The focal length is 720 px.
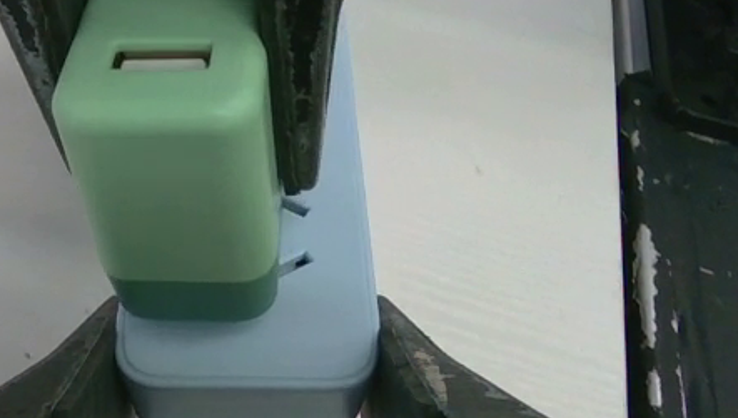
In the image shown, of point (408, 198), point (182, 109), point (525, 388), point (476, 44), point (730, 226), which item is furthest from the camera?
point (476, 44)

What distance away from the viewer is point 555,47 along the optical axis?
0.313 m

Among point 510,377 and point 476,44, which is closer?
point 510,377

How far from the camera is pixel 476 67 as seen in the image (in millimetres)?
295

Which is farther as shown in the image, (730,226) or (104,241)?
(730,226)

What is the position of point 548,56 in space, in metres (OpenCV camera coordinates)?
(0.072, -0.062, 0.309)

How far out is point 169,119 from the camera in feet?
0.267

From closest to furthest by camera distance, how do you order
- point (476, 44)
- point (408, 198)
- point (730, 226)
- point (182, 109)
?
1. point (182, 109)
2. point (408, 198)
3. point (730, 226)
4. point (476, 44)

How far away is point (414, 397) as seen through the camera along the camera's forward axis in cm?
9.6

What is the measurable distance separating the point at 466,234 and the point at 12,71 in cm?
16.8

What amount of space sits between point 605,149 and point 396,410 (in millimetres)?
202

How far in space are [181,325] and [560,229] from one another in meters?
0.173

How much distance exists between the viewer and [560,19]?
0.325 m

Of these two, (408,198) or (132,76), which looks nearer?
(132,76)

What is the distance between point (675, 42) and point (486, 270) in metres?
0.142

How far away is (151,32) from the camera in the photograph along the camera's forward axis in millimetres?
88

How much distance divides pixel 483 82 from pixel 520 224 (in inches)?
2.59

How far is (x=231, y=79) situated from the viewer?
0.277 ft

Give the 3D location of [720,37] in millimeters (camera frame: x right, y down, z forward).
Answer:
(143, -70, 321)

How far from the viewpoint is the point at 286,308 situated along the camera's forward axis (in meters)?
0.117

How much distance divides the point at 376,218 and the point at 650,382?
97 mm

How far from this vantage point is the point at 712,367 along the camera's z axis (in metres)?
0.240

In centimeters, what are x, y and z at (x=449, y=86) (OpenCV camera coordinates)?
(3.0, -4.7, 28.6)
